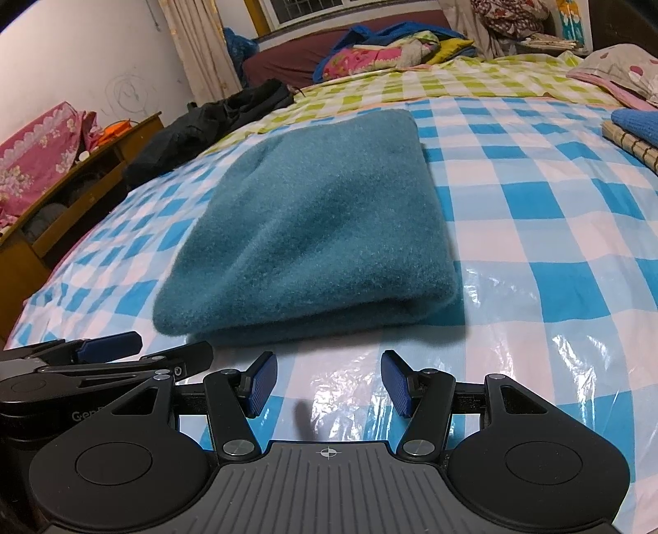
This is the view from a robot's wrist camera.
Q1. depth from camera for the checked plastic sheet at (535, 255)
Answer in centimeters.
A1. 20.0 cm.

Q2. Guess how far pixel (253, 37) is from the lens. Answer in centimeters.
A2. 181.2 cm, roughly.

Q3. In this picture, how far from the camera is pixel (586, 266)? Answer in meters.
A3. About 0.175 m from the camera.

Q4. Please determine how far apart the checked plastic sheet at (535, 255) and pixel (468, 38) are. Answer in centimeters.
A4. Estimated: 210.0 cm.

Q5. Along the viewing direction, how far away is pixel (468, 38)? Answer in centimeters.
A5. 136.8 cm from the camera.

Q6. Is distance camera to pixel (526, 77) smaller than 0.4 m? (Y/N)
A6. N

